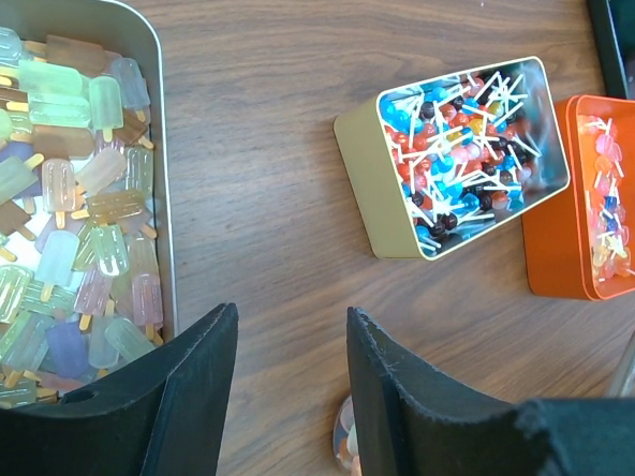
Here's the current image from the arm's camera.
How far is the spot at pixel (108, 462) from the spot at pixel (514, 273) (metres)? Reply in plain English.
As the crow flies, the spot at pixel (108, 462) to the spot at pixel (514, 273) is 0.410 metres.
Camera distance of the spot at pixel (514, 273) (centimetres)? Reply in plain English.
The range from the camera to the spot at pixel (514, 273) is 40.1 centimetres.
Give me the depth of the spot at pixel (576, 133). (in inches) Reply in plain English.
From the lens, the spot at pixel (576, 133) is about 14.3 inches away.
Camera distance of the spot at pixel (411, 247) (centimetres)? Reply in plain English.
The depth of the spot at pixel (411, 247) is 28.0 centimetres.
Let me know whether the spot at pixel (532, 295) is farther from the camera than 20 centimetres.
yep
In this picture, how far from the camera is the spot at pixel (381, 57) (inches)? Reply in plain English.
Seen from the camera, the spot at pixel (381, 57) lies at a depth of 13.0 inches.
